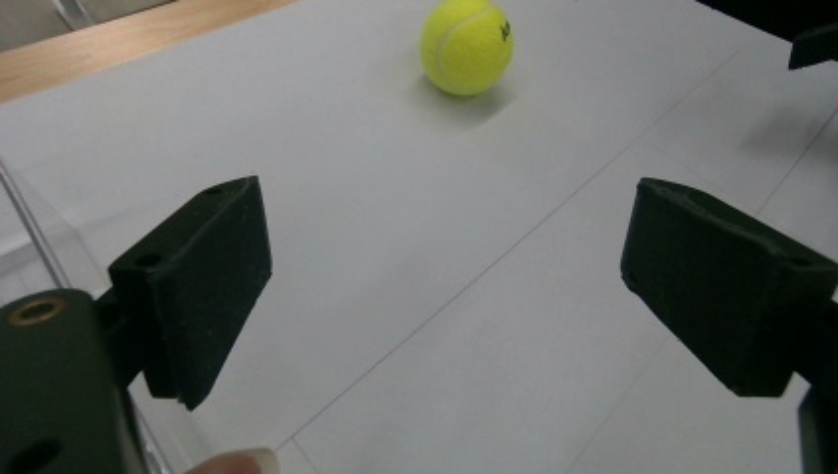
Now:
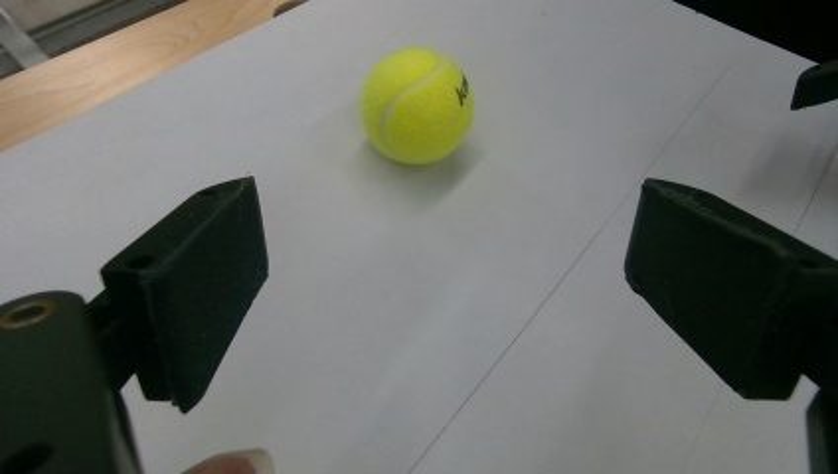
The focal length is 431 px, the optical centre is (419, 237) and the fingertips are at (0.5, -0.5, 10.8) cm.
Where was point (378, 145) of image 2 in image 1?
[432, 73]
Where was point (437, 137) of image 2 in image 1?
[483, 64]
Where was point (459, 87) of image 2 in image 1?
[503, 26]
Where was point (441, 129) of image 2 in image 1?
[487, 57]
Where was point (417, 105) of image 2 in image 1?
[469, 35]
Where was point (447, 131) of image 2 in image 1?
[492, 60]
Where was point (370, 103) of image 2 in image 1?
[430, 34]
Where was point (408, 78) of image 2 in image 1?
[463, 12]
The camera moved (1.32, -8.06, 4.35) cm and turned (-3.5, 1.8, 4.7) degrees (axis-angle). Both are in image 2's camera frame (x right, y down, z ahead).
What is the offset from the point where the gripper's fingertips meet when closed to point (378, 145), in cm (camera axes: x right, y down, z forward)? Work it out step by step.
Match in image 1: (432, 73)
Lens distortion: small
With the camera's turn undone = (432, 73) rotated by (3.5, -1.8, -4.7) degrees = (404, 42)
Disparity in y = 42 − 145 = -103 px
Pixels from centre = 42 − 237 = -195 px
Depth = (focal length × move down − pixels from centre × move ahead) ÷ disparity = (431 × (-8.06) − (-195) × 4.35) ÷ (-103) = (-3473.86 − (-848.25)) ÷ (-103) = -2625.61 ÷ (-103) = 25.5 cm
Right of the camera = (x − centre x) × depth ÷ focal length = (378 − 419) × 25.5 ÷ 431 = -2.4 cm
Down from the camera = (y − centre y) × depth ÷ focal length = (145 − 237) × 25.5 ÷ 431 = -5.4 cm
From the fingertips = (right, down, depth) − fingertips = (-2.4, -5.4, 25.5) − (0.5, -0.5, 10.8) = (-2.9, -4.9, 14.7) cm
Between the fingers? no
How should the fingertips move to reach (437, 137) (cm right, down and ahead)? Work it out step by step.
Match in image 1: (483, 64)
Lens distortion: small
With the camera's turn undone = (483, 64) rotated by (3.5, -1.8, -4.7) degrees = (455, 29)
Disparity in y = 29 − 137 = -108 px
Pixels from centre = 29 − 237 = -208 px
Depth = (focal length × move down − pixels from centre × move ahead) ÷ disparity = (431 × (-8.06) − (-208) × 4.35) ÷ (-108) = (-3473.86 − (-904.8)) ÷ (-108) = -2569.06 ÷ (-108) = 23.8 cm
Right of the camera = (x − centre x) × depth ÷ focal length = (437 − 419) × 23.8 ÷ 431 = 1.0 cm
Down from the camera = (y − centre y) × depth ÷ focal length = (137 − 237) × 23.8 ÷ 431 = -5.5 cm
From the fingertips = (right, down, depth) − fingertips = (1.0, -5.5, 23.8) − (0.5, -0.5, 10.8) = (0.5, -5.0, 13.0) cm
Between the fingers? no
